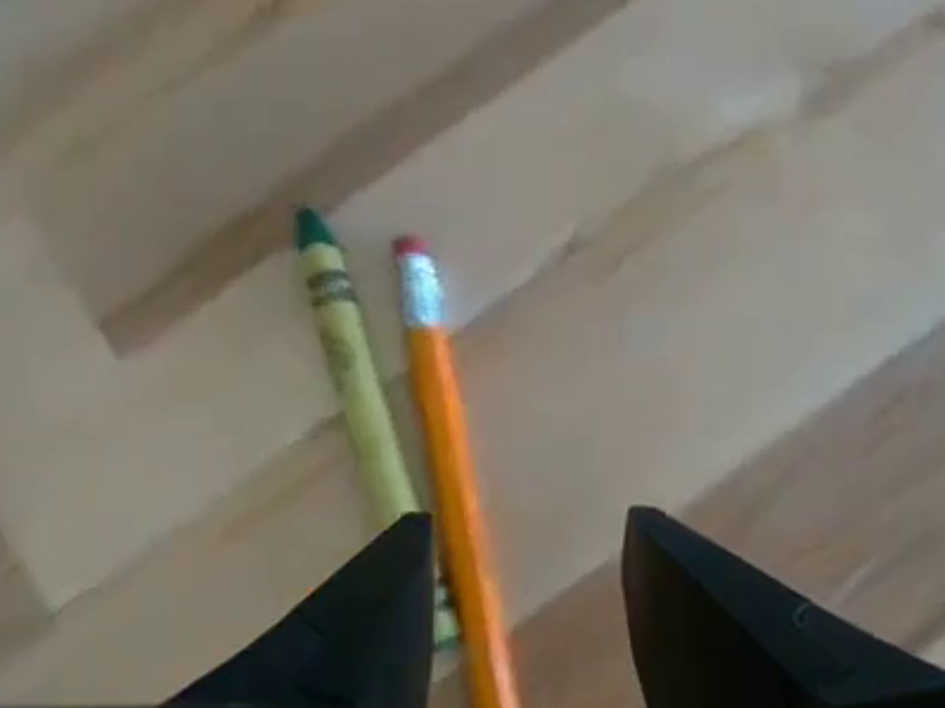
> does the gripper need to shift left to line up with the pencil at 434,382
Yep.
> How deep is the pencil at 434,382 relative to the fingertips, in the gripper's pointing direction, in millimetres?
47
